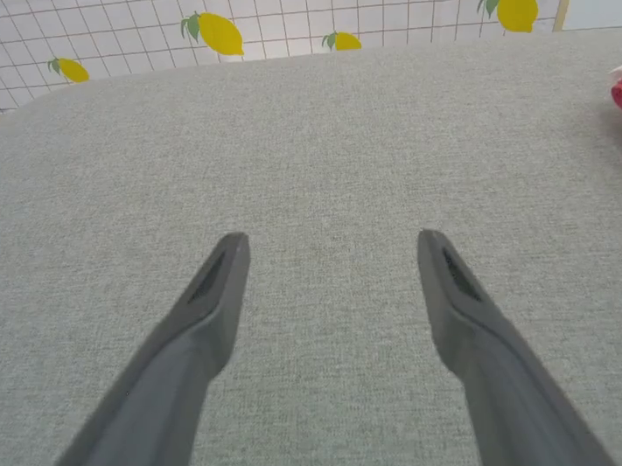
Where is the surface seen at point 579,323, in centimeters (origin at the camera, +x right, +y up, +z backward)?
(10.6, -3.6, -16.6)

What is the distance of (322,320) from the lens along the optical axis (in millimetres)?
182

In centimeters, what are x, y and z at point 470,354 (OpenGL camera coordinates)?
(2.9, -2.2, -7.7)

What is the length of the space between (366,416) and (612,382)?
3.54 inches

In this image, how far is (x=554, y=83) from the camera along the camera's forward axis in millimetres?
288

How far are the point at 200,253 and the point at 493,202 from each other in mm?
150

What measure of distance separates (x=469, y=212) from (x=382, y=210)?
43 millimetres

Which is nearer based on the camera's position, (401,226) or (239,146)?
(401,226)

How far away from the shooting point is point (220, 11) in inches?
32.10

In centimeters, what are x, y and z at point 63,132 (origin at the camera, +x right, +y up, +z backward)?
(-19.4, 7.9, -32.9)

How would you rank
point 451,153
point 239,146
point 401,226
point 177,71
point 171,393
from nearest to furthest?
point 171,393, point 401,226, point 451,153, point 239,146, point 177,71

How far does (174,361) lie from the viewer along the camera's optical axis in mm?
72

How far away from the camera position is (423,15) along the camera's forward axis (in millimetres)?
813

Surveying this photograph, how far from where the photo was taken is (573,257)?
18.5 centimetres

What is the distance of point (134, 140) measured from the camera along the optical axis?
30.0 centimetres

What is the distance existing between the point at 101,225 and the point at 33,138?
15.4 centimetres

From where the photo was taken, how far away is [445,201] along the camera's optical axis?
21.6 centimetres

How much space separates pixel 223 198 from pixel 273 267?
0.198 feet

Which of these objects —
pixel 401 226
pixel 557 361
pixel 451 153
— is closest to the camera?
pixel 557 361

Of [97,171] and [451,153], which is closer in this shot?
[451,153]

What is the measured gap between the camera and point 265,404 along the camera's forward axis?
0.164 metres

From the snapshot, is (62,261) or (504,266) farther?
(62,261)

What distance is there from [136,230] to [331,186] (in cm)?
10.9
